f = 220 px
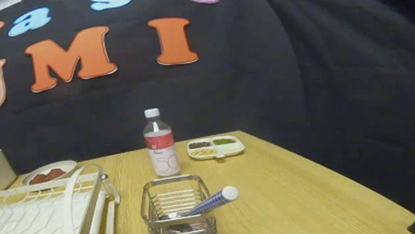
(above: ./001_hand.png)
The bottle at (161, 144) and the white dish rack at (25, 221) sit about 36.2 cm from each other.
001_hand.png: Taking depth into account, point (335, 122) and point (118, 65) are 86.7 cm apart.
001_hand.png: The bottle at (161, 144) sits 44.0 cm from the camera.
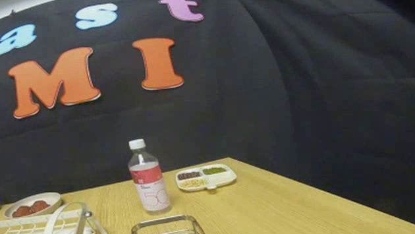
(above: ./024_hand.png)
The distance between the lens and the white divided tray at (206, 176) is 56.4 cm.
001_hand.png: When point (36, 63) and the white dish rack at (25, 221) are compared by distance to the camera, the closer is the white dish rack at (25, 221).
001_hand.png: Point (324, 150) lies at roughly 86.9 cm from the camera.
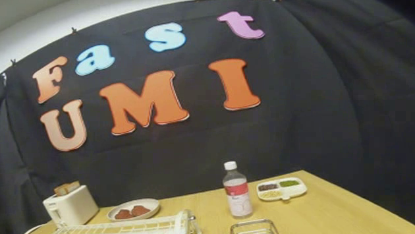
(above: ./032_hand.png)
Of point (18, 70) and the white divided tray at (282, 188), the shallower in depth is the white divided tray at (282, 188).
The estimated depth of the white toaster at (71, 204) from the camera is 57.5 cm.
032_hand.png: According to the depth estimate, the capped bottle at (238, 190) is 51.3 cm from the camera.
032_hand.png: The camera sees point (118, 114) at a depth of 87.6 cm.
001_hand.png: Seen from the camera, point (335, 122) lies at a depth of 79.3 cm.
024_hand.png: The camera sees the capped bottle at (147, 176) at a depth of 38.4 cm.
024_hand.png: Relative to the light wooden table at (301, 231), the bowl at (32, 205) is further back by 13.7 cm.
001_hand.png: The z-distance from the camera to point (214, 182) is 43.6 cm.
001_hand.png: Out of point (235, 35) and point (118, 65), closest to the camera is point (118, 65).
